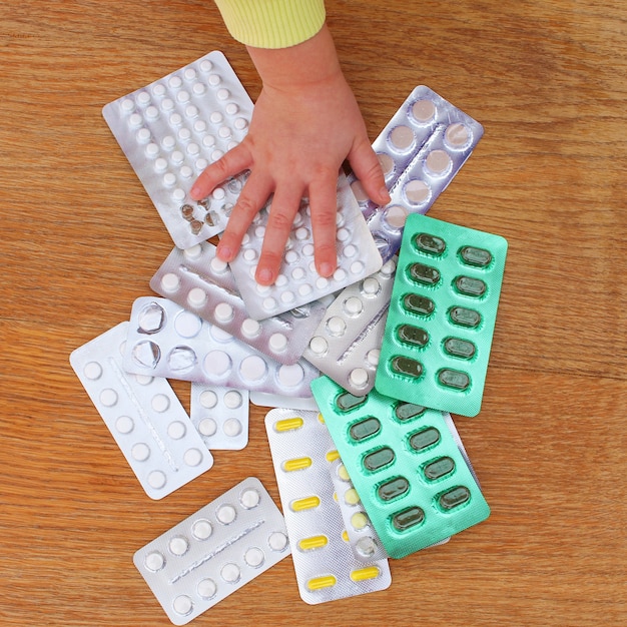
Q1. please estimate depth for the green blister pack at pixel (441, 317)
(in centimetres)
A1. ~52.2 cm.

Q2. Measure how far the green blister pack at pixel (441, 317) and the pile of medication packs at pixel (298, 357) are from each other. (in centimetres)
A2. ~7.5 cm.

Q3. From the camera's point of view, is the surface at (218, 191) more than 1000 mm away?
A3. No.

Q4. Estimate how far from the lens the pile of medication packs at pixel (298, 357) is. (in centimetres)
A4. ~52.0 cm.

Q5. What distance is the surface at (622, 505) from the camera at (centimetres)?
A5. ~51.6 cm.

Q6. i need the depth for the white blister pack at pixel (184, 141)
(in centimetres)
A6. ~54.5 cm.

